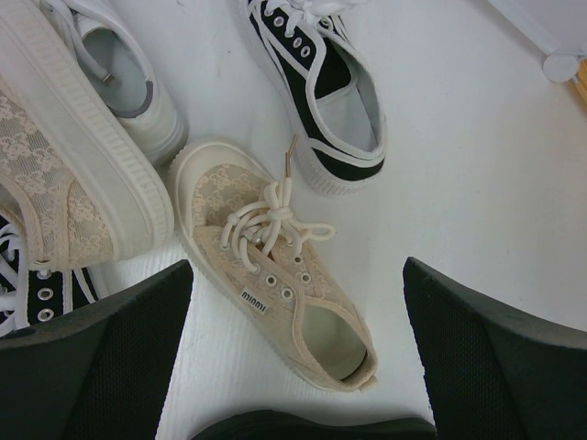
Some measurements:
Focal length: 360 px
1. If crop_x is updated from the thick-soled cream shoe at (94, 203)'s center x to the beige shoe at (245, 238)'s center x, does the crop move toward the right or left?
right
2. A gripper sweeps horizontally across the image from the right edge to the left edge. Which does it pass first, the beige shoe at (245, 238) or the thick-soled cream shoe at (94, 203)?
the beige shoe
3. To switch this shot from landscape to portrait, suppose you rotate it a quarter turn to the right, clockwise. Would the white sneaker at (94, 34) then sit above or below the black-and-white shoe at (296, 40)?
above
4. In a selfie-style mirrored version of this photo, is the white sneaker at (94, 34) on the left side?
no
